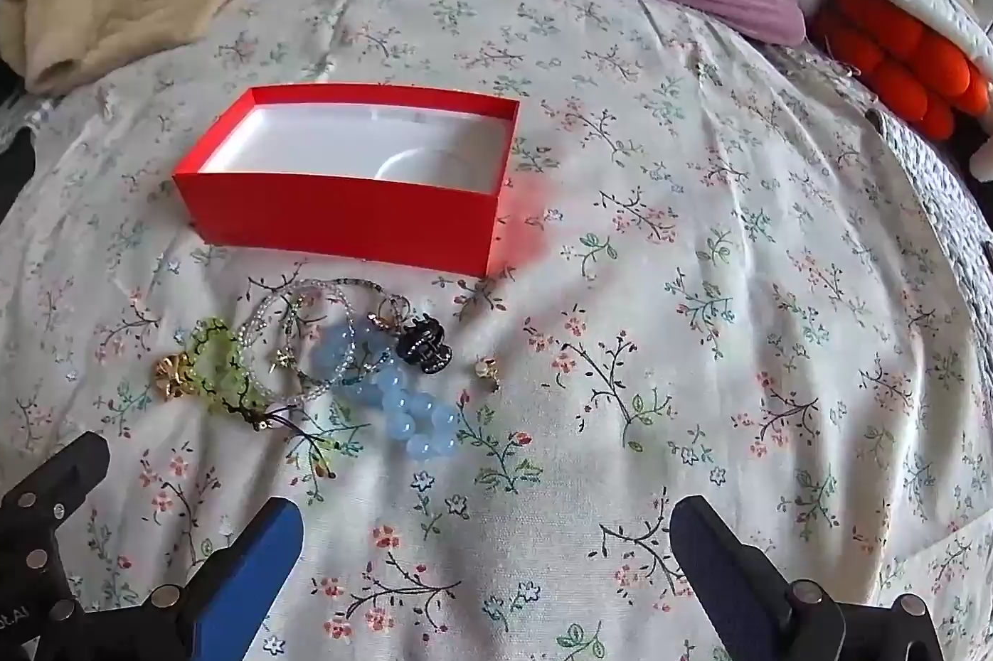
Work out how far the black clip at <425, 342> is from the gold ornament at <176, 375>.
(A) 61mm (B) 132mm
B
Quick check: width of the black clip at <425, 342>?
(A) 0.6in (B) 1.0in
B
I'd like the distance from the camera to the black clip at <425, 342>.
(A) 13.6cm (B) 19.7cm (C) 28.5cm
B
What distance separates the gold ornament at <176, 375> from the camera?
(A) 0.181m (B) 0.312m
A
